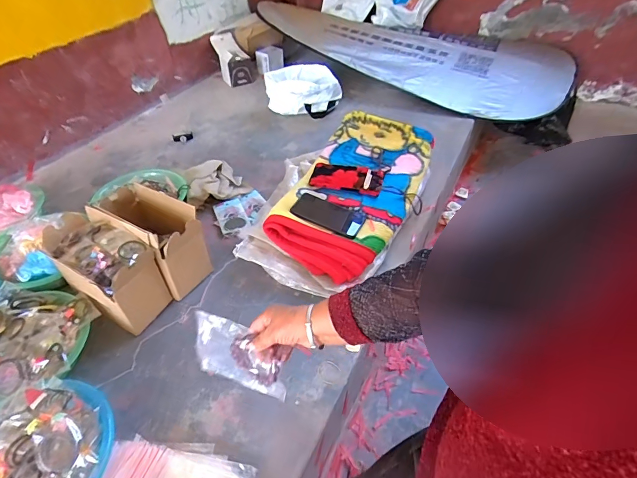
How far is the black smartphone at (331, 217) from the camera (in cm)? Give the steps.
Opposite edges: (295, 202), (360, 228)
True size parallel to the image plane: about 16.4 cm
Size in the image = sqrt((360 - 295)^2 + (228 - 202)^2) = 70 px
Focal length: about 380 px
Depth = focal length * true size / size in the image = 380 * 16.4 / 70 = 89.0 cm
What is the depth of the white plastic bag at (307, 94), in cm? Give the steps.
Opposite edges: (265, 91), (342, 91)
True size parallel to the image plane: about 28.9 cm
Size in the image = 342 - 265 = 77 px
Depth = focal length * true size / size in the image = 380 * 28.9 / 77 = 142.6 cm
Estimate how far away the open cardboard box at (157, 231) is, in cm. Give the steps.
Opposite edges: (118, 189), (208, 275)
True size parallel to the image plane: about 27.4 cm
Size in the image = sqrt((208 - 118)^2 + (275 - 189)^2) = 124 px
Depth = focal length * true size / size in the image = 380 * 27.4 / 124 = 84.0 cm
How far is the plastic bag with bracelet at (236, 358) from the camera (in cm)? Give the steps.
Opposite edges: (196, 310), (283, 401)
True size parallel to the image plane: about 19.4 cm
Size in the image = sqrt((283 - 196)^2 + (401 - 310)^2) = 126 px
Depth = focal length * true size / size in the image = 380 * 19.4 / 126 = 58.5 cm
